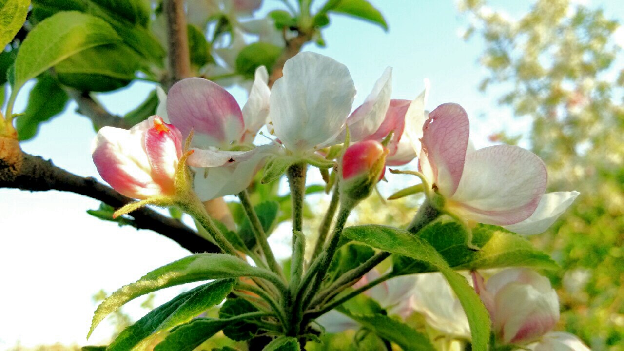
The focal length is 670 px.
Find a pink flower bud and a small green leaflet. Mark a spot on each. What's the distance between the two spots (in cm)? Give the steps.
Pink flower bud: at (139, 158), depth ≈ 13.7 cm
Small green leaflet: at (180, 276), depth ≈ 12.1 cm
Difference across the image ≈ 2.5 cm
Depth difference = 13.7 - 12.1 = 1.6 cm
Straight-line distance = sqrt(difference across the image^2 + depth difference^2) = sqrt(2.5^2 + 1.6^2) = 3.0 cm
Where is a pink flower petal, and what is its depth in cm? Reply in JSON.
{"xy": [499, 185], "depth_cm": 13.8}
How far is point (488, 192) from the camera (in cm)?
14.0
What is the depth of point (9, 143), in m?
0.163
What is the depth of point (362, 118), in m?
0.149
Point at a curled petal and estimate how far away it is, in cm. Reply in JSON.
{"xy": [310, 102], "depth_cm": 14.2}
